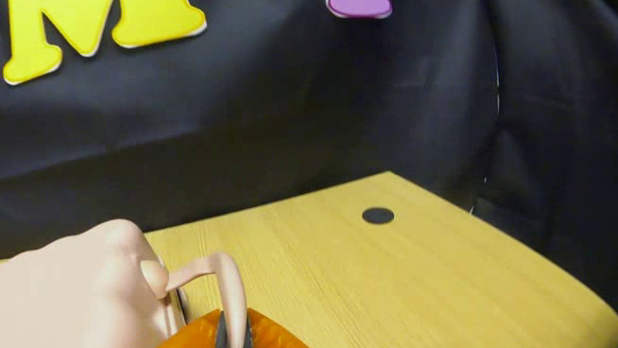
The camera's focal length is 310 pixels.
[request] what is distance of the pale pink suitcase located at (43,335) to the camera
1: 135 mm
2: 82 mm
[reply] 2: 82 mm
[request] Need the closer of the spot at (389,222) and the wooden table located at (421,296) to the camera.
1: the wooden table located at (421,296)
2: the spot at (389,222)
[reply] 1: the wooden table located at (421,296)
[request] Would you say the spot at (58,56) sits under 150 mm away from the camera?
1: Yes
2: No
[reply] 2: No
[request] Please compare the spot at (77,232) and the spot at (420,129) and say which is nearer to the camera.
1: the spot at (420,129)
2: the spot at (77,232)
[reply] 2: the spot at (77,232)
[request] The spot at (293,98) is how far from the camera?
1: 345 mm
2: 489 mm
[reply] 2: 489 mm
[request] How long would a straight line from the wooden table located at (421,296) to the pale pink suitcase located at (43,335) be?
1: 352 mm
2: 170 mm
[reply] 1: 352 mm
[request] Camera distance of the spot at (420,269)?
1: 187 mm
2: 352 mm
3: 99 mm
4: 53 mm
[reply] 2: 352 mm
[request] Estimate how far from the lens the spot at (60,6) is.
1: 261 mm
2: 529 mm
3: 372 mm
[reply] 1: 261 mm
